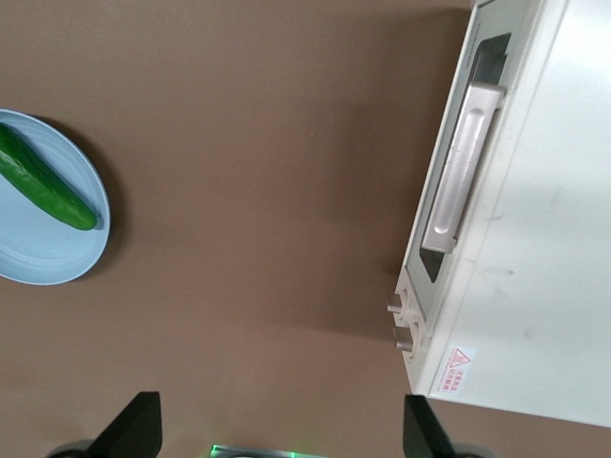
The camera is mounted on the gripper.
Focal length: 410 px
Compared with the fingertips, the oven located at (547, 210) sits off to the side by 7.2in to the right.
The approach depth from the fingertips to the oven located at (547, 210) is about 6.5in.
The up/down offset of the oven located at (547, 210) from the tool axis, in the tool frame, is 2.6in up.
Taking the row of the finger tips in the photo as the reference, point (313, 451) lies below it.
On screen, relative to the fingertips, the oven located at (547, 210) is higher.
